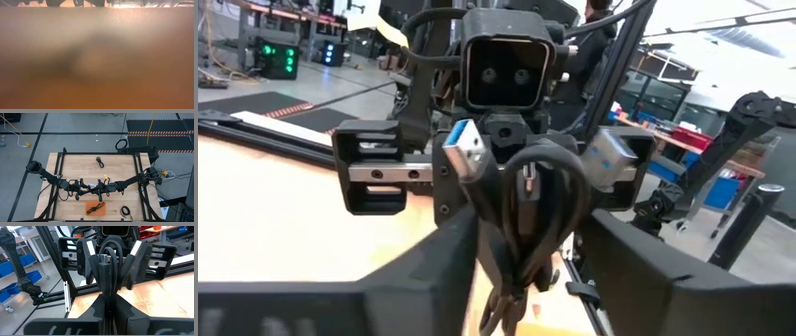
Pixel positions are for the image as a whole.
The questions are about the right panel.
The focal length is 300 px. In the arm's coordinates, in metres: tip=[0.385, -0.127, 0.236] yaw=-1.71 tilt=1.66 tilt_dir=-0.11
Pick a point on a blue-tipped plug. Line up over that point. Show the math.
Blue-tipped plug: pixel (470, 150)
Spot straight below the gripper: (517, 247)
Error right in the image ≈ -0.027 m
Error up in the image ≈ -0.012 m, after correcting for the viewing angle (in raw pixels, the point is above the landing spot)
Image right, in the arm's axes = (cos(yaw), sin(yaw)) = (cos(-1.71), sin(-1.71)) = (-0.139, -0.990)
Image up, in the arm's axes = (-sin(yaw), cos(yaw)) = (0.990, -0.139)
Move = error right · image right + error up · image up = -0.027 · (-0.139, -0.990) + (-0.012) · (0.990, -0.139) = (-0.008, 0.028) m
Target = tip + move = (0.385, -0.127) + (-0.008, 0.028) = (0.377, -0.099) m
Distance to move = √((-0.008)² + 0.028²) = 0.029 m
Lined up to begin with (within 0.02 m)? 0.029 ≥ 0.02, so no
